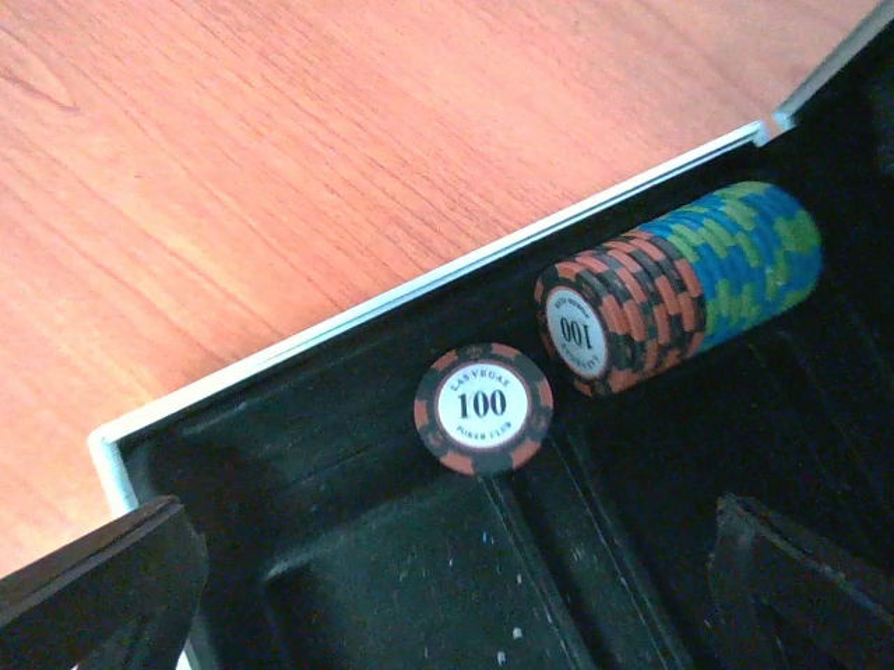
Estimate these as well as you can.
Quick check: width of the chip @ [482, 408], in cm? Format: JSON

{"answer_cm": 3.9}

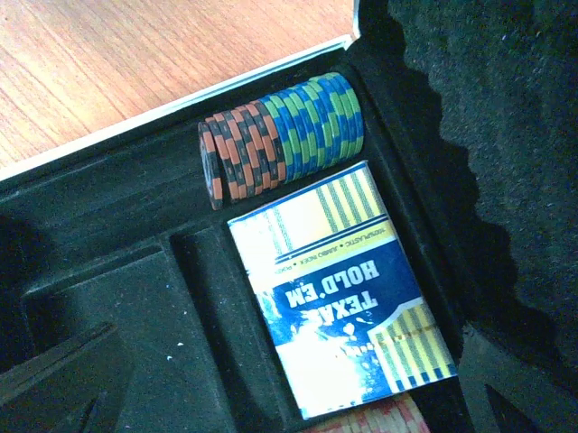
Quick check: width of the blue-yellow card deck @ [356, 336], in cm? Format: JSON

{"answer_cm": 6.2}

